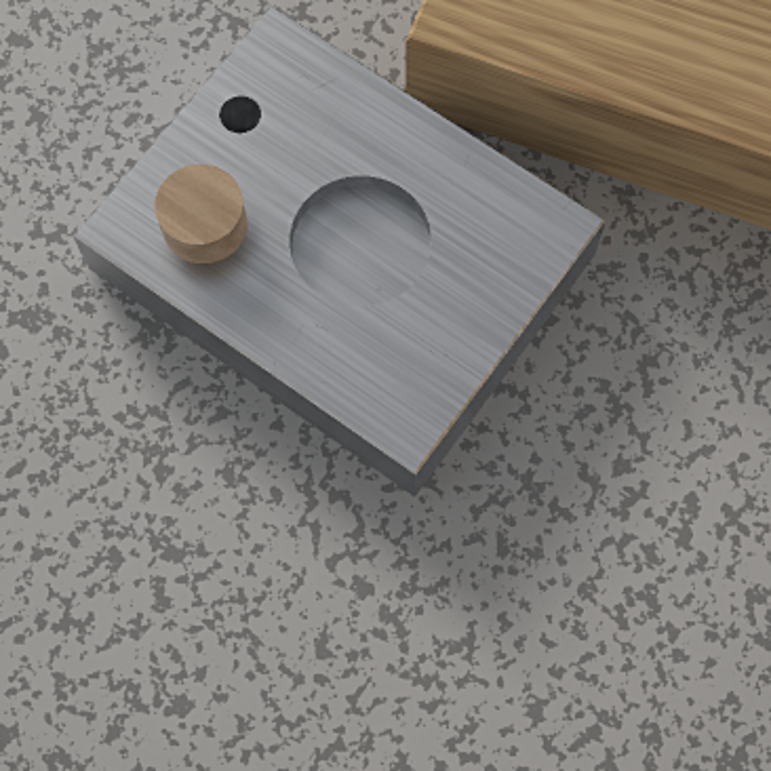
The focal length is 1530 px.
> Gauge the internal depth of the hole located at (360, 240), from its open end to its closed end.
0.5 cm.
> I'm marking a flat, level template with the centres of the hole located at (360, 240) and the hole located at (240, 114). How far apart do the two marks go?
3.7 cm.
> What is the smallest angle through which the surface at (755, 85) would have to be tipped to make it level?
0°.
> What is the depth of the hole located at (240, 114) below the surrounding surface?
1.3 cm.
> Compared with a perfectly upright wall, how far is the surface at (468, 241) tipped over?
90°.
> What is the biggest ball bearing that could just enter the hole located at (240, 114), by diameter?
0.8 cm.
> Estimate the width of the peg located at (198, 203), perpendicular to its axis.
1.7 cm.
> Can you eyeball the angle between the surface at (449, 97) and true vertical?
0°.
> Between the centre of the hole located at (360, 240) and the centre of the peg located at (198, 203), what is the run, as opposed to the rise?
3.1 cm.
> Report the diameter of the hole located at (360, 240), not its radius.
2.8 cm.
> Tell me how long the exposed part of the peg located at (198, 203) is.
0.9 cm.
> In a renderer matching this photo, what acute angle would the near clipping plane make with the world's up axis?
71°.
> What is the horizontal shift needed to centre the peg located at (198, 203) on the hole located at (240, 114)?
2.5 cm.
